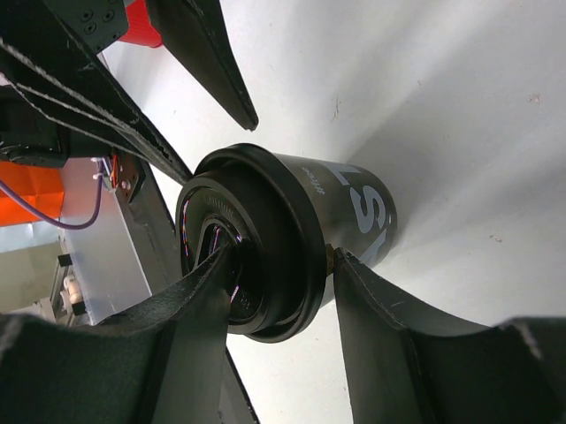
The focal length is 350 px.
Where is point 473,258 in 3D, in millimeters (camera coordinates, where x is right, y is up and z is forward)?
(95, -22, 175)

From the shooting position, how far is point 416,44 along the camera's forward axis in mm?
181

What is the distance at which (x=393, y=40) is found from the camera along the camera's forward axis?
18.9 centimetres

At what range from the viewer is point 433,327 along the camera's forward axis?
2.64 inches

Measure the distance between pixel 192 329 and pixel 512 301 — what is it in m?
0.157

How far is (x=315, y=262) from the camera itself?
0.126 metres

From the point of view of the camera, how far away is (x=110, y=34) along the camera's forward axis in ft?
0.552

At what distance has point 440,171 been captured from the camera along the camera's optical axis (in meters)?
0.181

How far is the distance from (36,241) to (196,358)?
991 millimetres

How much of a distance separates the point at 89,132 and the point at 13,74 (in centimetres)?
3.4

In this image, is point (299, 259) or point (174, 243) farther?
point (174, 243)

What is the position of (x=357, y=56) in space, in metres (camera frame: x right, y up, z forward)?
(0.042, 0.095, 0.206)

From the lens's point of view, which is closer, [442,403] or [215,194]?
[442,403]

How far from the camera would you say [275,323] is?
0.151 metres

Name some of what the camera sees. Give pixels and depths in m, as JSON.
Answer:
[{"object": "lid", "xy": [266, 203], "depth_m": 0.128}]

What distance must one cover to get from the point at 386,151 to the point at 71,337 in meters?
0.189

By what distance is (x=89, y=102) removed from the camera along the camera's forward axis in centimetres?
12.8

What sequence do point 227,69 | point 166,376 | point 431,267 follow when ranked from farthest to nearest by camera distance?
point 431,267, point 227,69, point 166,376
